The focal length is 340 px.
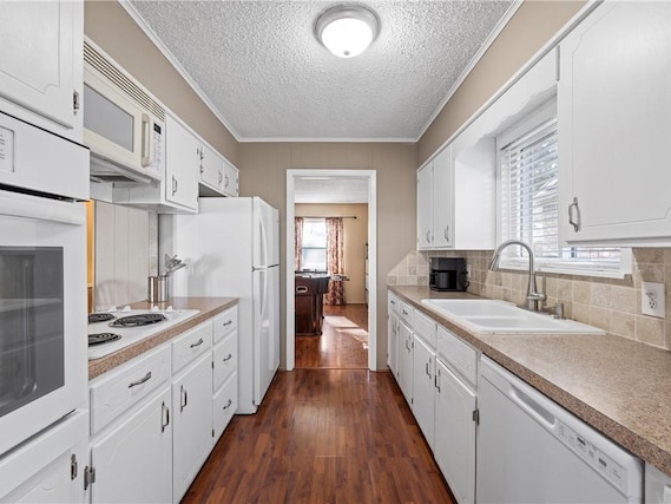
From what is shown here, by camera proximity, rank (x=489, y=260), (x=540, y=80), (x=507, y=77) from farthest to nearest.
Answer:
1. (x=489, y=260)
2. (x=507, y=77)
3. (x=540, y=80)

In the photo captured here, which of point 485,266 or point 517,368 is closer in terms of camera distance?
point 517,368

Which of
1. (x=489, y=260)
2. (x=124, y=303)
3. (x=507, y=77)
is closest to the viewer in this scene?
(x=507, y=77)

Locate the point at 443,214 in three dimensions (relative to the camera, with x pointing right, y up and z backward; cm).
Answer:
(85, 29, -267)

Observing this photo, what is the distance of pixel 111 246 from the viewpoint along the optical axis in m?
2.00

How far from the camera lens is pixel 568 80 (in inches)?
48.8

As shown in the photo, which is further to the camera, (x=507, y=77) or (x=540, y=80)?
(x=507, y=77)

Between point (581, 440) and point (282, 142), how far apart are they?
3413mm

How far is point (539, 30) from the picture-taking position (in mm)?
1473

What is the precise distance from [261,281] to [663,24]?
2.52 m

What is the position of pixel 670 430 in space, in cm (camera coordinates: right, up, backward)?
(64, -34, -66)

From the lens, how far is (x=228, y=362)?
2379mm

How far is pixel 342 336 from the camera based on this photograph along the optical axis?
5.06 m

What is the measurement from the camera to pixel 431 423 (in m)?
2.04

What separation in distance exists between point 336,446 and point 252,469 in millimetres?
535

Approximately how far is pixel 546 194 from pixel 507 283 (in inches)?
24.8

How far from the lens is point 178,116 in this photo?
88.3 inches

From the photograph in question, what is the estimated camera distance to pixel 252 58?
212cm

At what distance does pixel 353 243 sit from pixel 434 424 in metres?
6.33

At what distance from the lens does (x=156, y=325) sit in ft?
5.23

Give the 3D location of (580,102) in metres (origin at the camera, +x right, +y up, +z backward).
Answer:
(0.83, 0.51, -1.17)

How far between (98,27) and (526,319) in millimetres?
2451
